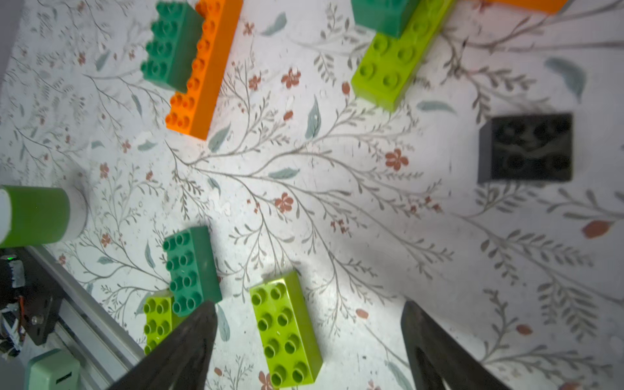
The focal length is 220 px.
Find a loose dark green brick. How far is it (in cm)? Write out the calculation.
Pixel: (190, 270)
Edge pixels: (170, 275), (215, 266)
Apparent size = sqrt((215 - 170)^2 + (275 - 266)^2) = 46 px
Physical size: about 3.8 cm
Distance = focal length * physical size / apparent size = 220 * 3.8 / 46 = 18.2 cm
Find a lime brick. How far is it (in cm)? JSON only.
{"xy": [284, 324], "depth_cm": 14.3}
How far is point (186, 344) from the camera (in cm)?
7.4
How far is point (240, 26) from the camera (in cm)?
20.5
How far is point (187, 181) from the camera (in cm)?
21.6
